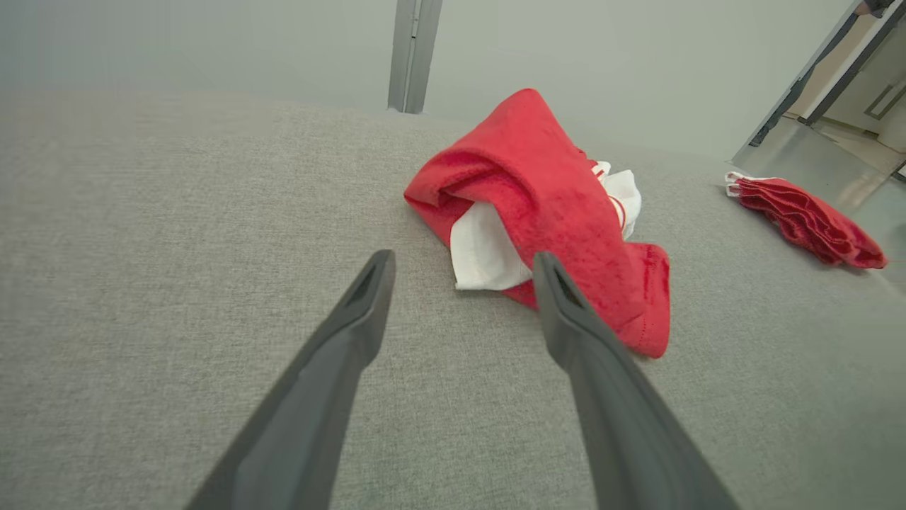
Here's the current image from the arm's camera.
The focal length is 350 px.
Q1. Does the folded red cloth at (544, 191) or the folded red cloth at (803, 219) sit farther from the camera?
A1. The folded red cloth at (803, 219).

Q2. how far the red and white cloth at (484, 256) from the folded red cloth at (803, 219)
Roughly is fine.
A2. 411 millimetres.

